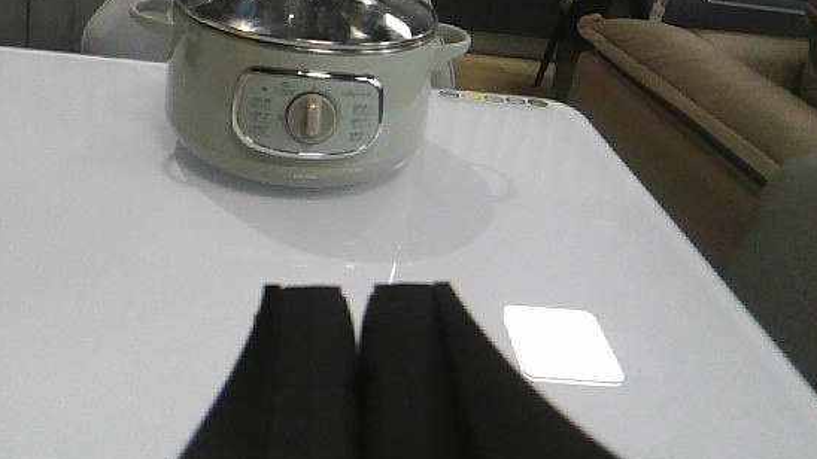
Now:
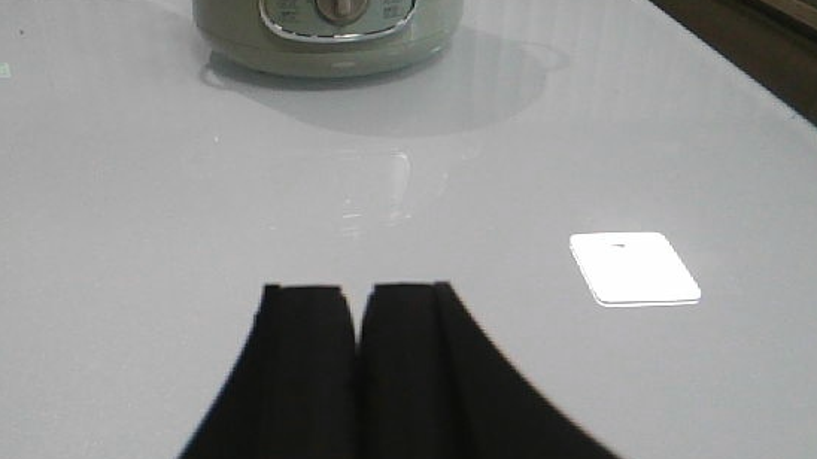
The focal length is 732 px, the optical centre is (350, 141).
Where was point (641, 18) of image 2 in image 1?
[588, 151]
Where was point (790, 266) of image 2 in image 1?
[695, 448]
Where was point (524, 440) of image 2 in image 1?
on the gripper
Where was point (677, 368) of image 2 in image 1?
out of view
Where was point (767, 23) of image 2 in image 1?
[705, 148]
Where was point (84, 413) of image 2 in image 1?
out of view
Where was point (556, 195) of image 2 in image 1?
hidden
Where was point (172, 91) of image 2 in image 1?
[134, 182]
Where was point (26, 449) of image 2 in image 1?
out of view
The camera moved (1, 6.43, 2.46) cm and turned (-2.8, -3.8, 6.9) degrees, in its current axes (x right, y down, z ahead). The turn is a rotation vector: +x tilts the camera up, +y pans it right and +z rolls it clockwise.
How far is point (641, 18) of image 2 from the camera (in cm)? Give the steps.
In image 1: (588, 151)
Lens distortion: small
Without the rotation = (588, 151) rotated by (2.8, 3.8, -6.9) degrees = (641, 83)
Parallax in y = 83 − 18 = 65 px
Pixels from centre = 83 − 141 = -58 px
Depth = (focal length × move down − pixels from centre × move ahead) ÷ parallax = (732 × 6.43 − (-58) × 2.46) ÷ 65 = (4706.76 − (-142.68)) ÷ 65 = 4849.44 ÷ 65 = 74.6 cm
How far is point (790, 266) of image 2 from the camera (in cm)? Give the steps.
In image 1: (695, 448)
Lens distortion: small
Without the rotation = (695, 448) rotated by (2.8, 3.8, -6.9) degrees = (783, 370)
Parallax in y = 370 − 266 = 104 px
Pixels from centre = 370 − 141 = 229 px
Depth = (focal length × move down − pixels from centre × move ahead) ÷ parallax = (732 × 6.43 − 229 × 2.46) ÷ 104 = (4706.76 − 563.34) ÷ 104 = 4143.42 ÷ 104 = 39.8 cm
